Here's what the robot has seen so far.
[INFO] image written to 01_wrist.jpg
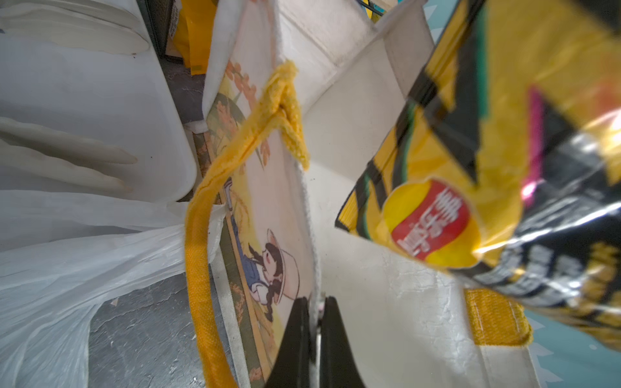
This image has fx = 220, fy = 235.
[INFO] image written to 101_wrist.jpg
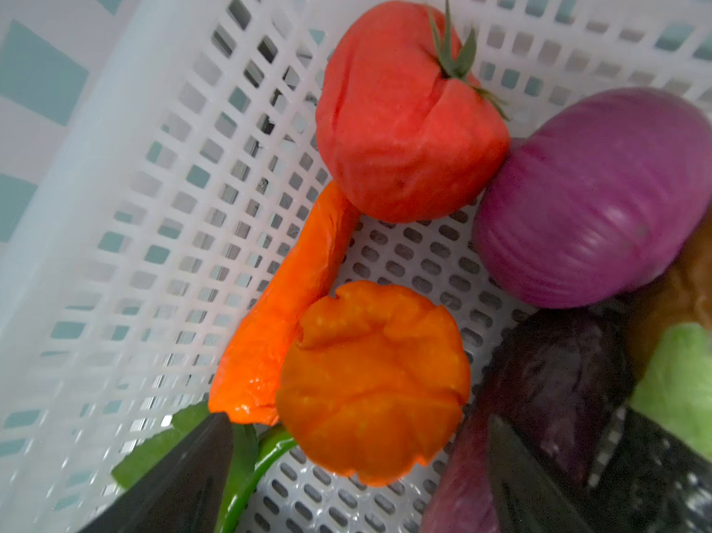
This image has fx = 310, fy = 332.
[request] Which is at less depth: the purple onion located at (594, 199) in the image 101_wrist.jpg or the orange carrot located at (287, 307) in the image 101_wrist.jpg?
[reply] purple onion
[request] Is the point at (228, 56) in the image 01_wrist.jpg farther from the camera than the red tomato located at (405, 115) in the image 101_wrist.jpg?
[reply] yes
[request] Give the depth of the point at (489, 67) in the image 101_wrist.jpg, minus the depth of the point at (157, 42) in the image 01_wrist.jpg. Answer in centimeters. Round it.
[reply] -12
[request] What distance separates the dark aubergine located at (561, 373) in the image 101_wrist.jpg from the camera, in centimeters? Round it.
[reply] 10
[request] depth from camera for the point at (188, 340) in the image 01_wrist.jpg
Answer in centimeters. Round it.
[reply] 21
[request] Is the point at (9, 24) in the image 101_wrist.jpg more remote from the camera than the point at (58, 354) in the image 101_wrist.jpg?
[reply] yes
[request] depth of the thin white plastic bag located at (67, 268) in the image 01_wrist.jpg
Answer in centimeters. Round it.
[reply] 16
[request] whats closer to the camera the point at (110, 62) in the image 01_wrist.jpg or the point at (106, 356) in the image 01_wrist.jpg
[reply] point at (106, 356) in the image 01_wrist.jpg
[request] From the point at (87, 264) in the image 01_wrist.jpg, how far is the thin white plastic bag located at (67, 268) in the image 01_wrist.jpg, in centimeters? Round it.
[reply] 1
